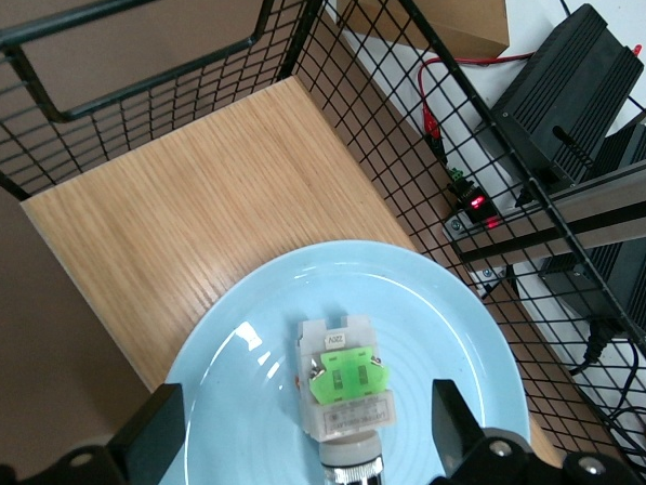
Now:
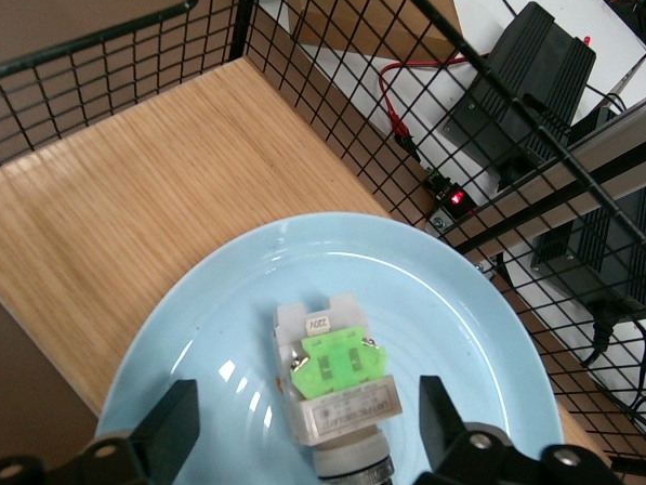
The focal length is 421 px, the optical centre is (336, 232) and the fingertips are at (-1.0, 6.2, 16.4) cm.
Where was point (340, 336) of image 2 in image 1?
[353, 354]
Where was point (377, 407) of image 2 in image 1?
[376, 416]
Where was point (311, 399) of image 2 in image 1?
[323, 404]
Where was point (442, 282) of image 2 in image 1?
[447, 306]
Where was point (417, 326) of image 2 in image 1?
[419, 343]
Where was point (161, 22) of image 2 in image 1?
[227, 56]
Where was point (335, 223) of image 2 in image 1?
[360, 249]
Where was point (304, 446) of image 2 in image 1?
[313, 439]
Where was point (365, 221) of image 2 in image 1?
[386, 249]
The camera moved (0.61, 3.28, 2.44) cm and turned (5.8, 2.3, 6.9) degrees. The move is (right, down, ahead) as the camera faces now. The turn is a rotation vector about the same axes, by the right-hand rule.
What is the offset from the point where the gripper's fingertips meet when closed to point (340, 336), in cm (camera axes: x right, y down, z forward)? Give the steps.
In image 1: (353, 354)
Lens distortion: small
Without the rotation = (353, 354) rotated by (-5.8, -2.3, -6.9) degrees = (354, 399)
Shift in y = 399 - 336 = 63 px
Pixels from centre = 399 - 232 = 167 px
Depth = (focal length * move down - pixels from centre * move ahead) / shift = (421 * 3.28 - 167 * 2.44) / 63 = (1380.88 - 407.48) / 63 = 973.4 / 63 = 15.5 cm
Right of the camera = (x - centre x) * depth / focal length = (340 - 336) * 15.5 / 421 = 0.1 cm
Down from the camera = (y - centre y) * depth / focal length = (336 - 232) * 15.5 / 421 = 3.8 cm
From the fingertips = (right, down, depth) - fingertips = (0.1, 3.8, 15.5) - (-1.0, 6.2, 16.4) = (1.1, -2.4, -0.9) cm
Is that point where the fingertips would close? no
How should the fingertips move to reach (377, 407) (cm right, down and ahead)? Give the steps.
In image 1: (376, 416)
Lens distortion: small
Without the rotation = (376, 416) rotated by (-5.8, -2.3, -6.9) degrees = (386, 463)
Shift in y = 463 - 407 = 56 px
Pixels from centre = 463 - 232 = 231 px
Depth = (focal length * move down - pixels from centre * move ahead) / shift = (421 * 3.28 - 231 * 2.44) / 56 = (1380.88 - 563.64) / 56 = 817.24 / 56 = 14.6 cm
Right of the camera = (x - centre x) * depth / focal length = (377 - 336) * 14.6 / 421 = 1.4 cm
Down from the camera = (y - centre y) * depth / focal length = (407 - 232) * 14.6 / 421 = 6.1 cm
From the fingertips = (right, down, depth) - fingertips = (1.4, 6.1, 14.6) - (-1.0, 6.2, 16.4) = (2.4, -0.1, -1.8) cm
Is that point where the fingertips would close? maybe
